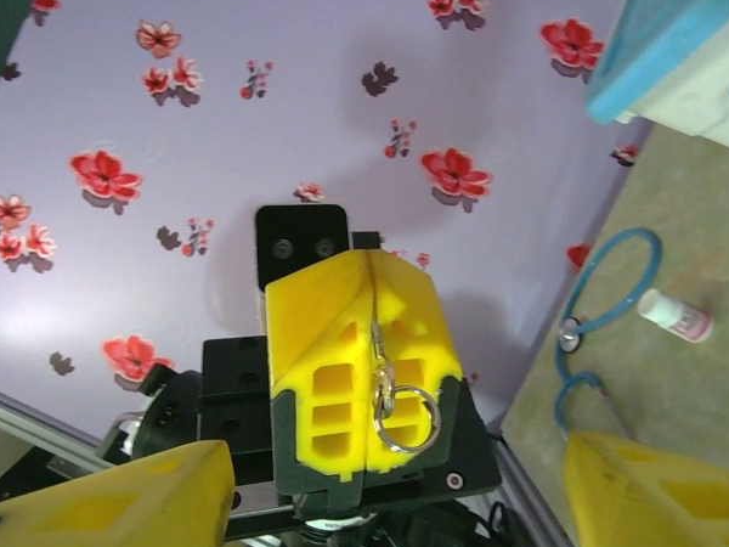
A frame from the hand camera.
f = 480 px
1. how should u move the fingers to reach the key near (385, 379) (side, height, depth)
left: 0.1 inches, up: 0.1 inches, forward: 0.8 inches
